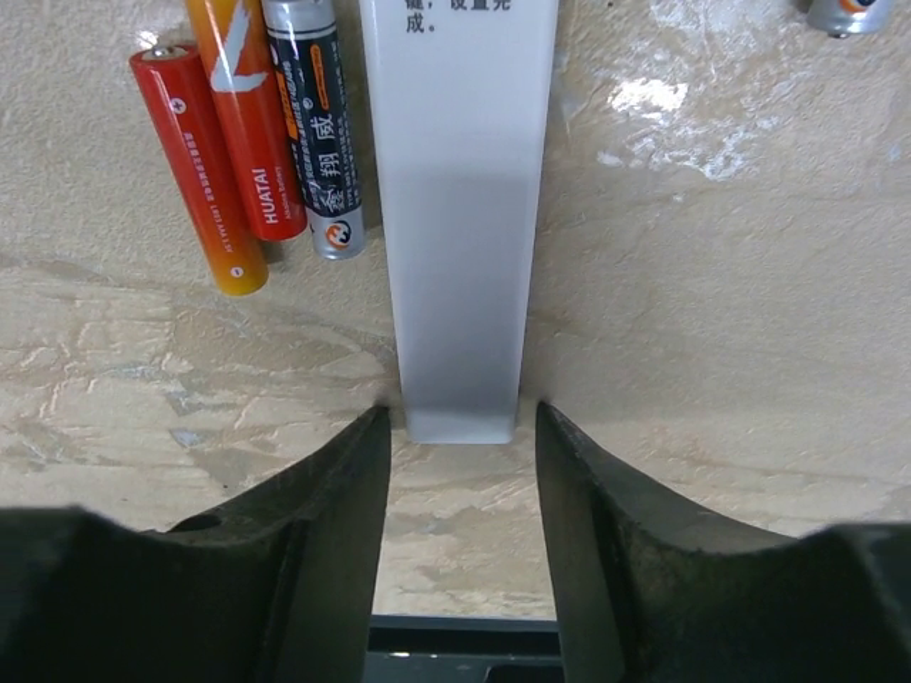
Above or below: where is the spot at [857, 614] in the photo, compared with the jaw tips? Below
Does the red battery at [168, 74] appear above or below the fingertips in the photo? Above
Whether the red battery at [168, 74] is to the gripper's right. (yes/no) No
